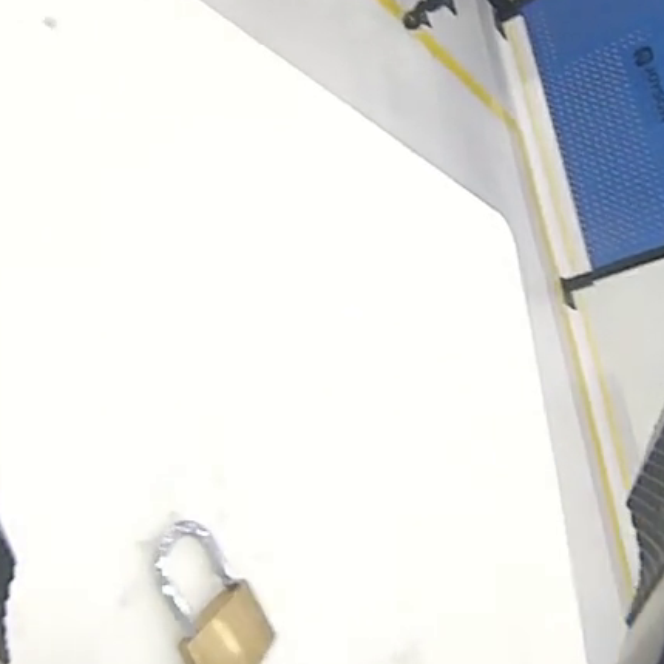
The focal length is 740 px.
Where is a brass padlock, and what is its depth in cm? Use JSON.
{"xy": [227, 638], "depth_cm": 32.2}
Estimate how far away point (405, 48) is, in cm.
261.8
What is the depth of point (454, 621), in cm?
50.3
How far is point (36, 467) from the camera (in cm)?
27.8
